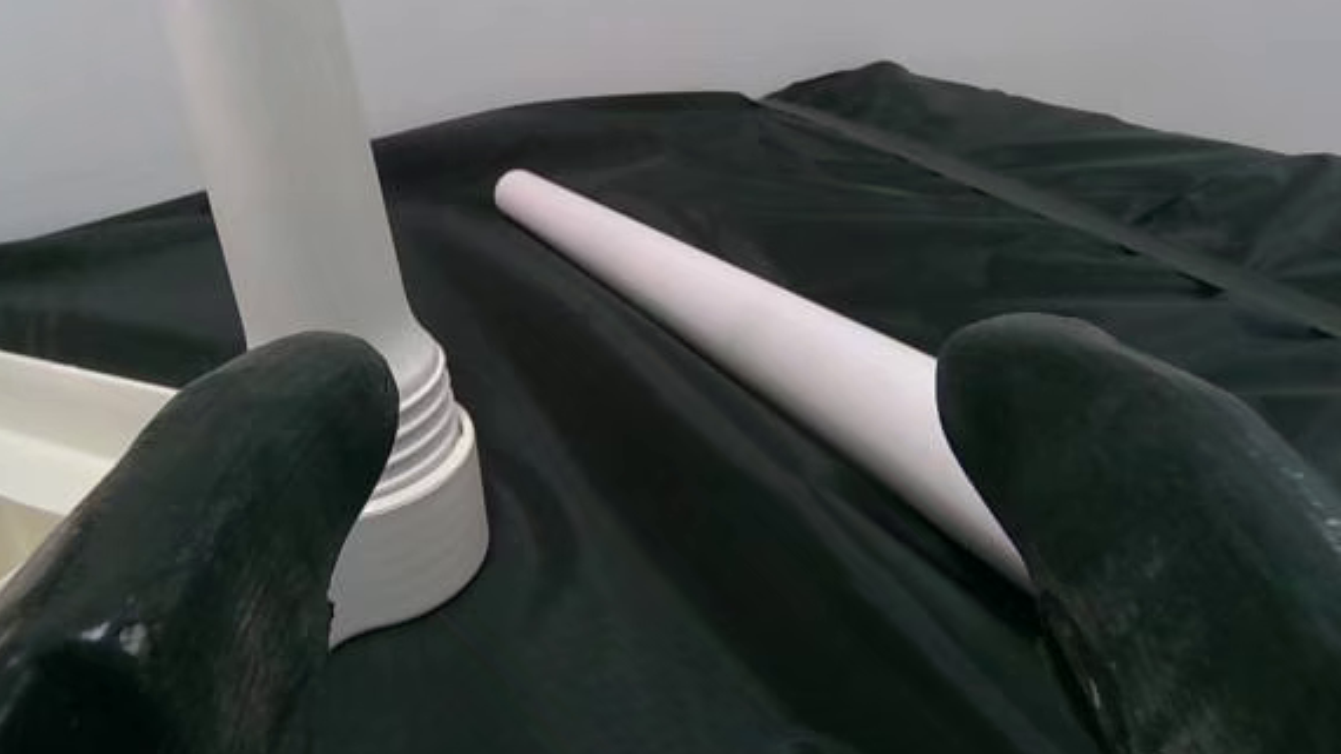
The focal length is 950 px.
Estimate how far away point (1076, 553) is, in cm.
7.8
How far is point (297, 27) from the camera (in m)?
0.21
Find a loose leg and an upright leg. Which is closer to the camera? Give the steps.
Loose leg: at (778, 353), depth ≈ 30.0 cm
Upright leg: at (250, 69), depth ≈ 21.0 cm
Depths: 21.0 < 30.0
Answer: upright leg
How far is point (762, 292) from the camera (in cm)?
32.9
